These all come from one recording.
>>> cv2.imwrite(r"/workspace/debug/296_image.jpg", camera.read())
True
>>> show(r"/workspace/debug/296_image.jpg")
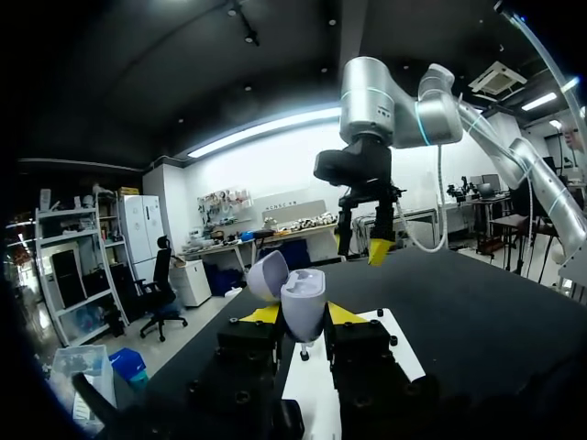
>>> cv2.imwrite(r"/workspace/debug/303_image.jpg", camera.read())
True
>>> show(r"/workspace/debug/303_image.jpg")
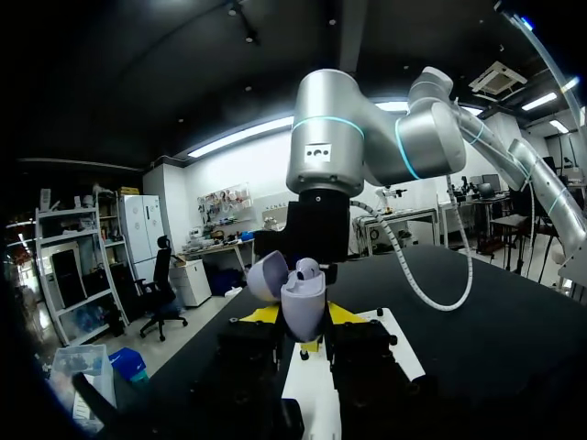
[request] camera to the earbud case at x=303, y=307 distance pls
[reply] 0.10 metres
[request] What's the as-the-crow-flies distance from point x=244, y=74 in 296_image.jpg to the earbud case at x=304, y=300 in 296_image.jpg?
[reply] 3.26 metres
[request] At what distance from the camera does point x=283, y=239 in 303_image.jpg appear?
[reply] 0.21 metres
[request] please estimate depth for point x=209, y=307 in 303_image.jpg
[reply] 2.22 metres
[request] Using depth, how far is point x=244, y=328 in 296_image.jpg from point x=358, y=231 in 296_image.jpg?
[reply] 2.77 metres
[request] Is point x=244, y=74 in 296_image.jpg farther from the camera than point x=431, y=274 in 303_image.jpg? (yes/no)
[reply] yes
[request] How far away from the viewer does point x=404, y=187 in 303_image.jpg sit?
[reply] 2.80 metres
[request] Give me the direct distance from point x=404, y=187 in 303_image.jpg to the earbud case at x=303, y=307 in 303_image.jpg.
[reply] 3.22 metres
